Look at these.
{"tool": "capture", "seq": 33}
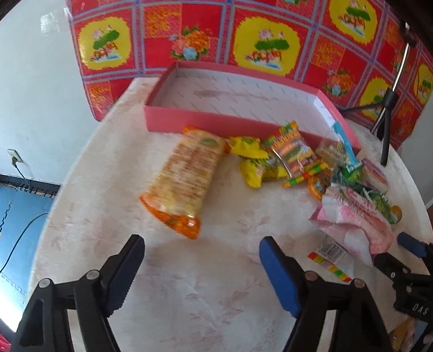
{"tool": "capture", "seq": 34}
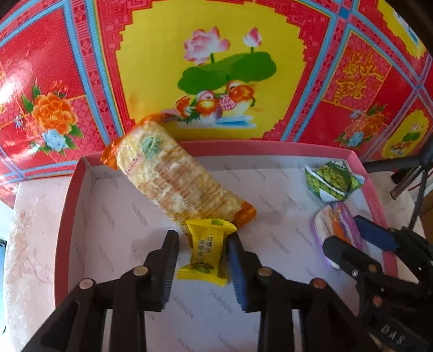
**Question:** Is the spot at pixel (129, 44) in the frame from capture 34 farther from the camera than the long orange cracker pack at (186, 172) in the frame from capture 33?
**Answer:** No.

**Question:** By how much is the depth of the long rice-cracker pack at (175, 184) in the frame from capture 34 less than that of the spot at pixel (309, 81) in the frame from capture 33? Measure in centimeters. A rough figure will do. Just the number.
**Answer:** 20

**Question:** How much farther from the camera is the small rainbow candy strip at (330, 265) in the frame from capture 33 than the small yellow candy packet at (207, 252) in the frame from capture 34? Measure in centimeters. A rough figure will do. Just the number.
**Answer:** 3

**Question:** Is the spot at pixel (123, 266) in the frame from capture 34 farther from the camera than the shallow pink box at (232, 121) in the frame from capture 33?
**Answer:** No.

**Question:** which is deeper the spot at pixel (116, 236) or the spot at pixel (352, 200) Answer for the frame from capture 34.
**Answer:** spot at pixel (352, 200)

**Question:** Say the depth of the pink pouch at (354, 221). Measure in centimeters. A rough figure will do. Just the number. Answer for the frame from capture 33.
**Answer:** 11

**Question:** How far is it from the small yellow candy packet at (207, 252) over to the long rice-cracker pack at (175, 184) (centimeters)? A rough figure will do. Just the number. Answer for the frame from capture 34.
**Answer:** 5

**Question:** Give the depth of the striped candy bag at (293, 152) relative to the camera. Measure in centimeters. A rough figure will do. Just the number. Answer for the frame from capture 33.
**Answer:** 17

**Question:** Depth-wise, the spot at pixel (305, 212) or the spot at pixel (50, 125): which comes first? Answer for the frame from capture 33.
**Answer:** spot at pixel (305, 212)

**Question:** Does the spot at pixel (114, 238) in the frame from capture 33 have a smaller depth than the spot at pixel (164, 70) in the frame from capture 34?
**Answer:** No.

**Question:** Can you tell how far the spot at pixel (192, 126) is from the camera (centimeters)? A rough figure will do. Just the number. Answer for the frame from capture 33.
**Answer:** 19

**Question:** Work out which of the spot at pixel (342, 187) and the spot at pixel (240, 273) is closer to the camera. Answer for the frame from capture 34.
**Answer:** spot at pixel (240, 273)

